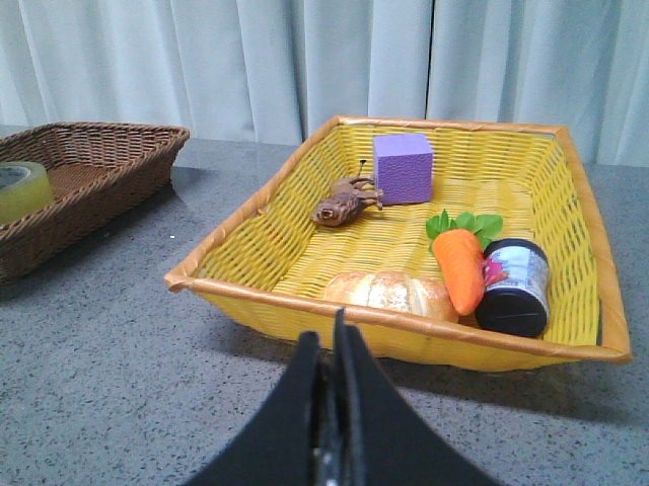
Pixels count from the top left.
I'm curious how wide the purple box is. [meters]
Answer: 0.061 m
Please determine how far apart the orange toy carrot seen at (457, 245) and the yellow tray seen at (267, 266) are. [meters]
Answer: 0.165 m
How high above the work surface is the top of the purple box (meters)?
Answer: 0.078 m
